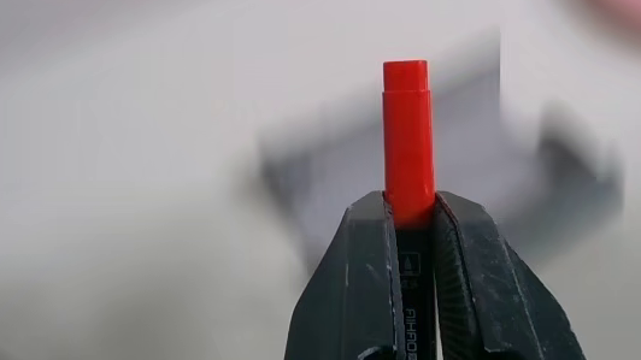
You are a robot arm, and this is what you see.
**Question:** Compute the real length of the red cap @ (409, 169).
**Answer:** 3.4 cm

